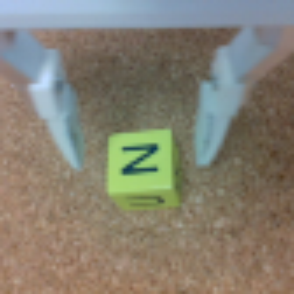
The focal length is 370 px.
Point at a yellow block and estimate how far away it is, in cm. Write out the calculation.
Position in the image: (145, 166)
Opposite edges: (110, 169), (176, 169)
Size in the image = 176 - 110 = 66 px
Real size: about 3.5 cm
Distance = focal length * real size / size in the image = 370 * 3.5 / 66 = 19.6 cm
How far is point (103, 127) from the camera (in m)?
0.248
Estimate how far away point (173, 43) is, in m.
0.264
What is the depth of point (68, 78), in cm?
27.1
